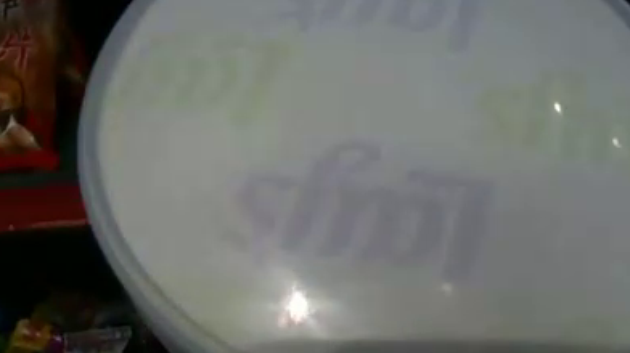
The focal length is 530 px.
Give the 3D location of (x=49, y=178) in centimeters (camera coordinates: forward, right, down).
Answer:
(47.9, -24.6, 0.3)

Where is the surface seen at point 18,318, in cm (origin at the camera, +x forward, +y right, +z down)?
(86.7, -51.2, 24.6)

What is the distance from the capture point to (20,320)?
0.864 metres

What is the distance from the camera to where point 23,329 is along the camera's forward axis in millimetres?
825

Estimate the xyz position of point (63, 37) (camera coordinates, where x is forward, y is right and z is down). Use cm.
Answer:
(62.3, -29.6, -16.2)

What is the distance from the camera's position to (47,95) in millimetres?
548

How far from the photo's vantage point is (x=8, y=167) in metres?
0.491

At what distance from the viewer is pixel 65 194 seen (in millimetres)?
476

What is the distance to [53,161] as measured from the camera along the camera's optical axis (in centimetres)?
49.5

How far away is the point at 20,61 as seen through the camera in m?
0.531

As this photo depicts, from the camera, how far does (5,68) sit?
1.714ft

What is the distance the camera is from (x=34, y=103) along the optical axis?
52.4 centimetres

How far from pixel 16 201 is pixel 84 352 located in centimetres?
38.7
